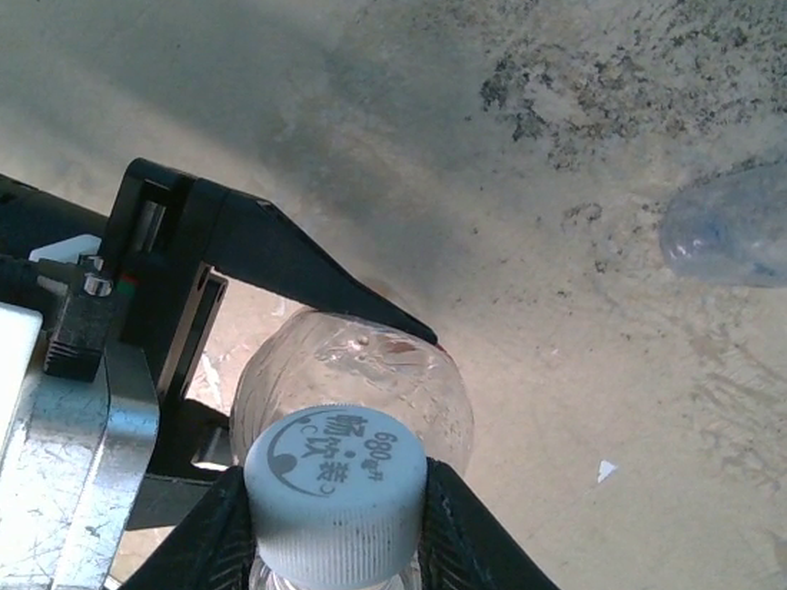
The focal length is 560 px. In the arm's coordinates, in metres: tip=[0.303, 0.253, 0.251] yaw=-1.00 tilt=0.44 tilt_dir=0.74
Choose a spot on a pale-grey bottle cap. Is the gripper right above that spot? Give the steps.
Pale-grey bottle cap: at (336, 484)
Where the gripper would land: (338, 492)
Offset right in the picture ≈ 0.000 m
Offset up in the picture ≈ 0.006 m
Picture right, in the arm's axes = (cos(yaw), sin(yaw)) = (cos(-1.00), sin(-1.00)) = (0.540, -0.841)
Picture up, in the arm's axes = (-sin(yaw), cos(yaw)) = (0.841, 0.540)
Move = offset right × picture right + offset up × picture up = 0.000 × (0.540, -0.841) + 0.006 × (0.841, 0.540) = (0.005, 0.003) m
New position = tip + move = (0.303, 0.253) + (0.005, 0.003) = (0.308, 0.256) m
Distance to move = √(0.005² + 0.003²) = 0.006 m
Lined up (within 0.02 m)? 0.006 < 0.02, so yes
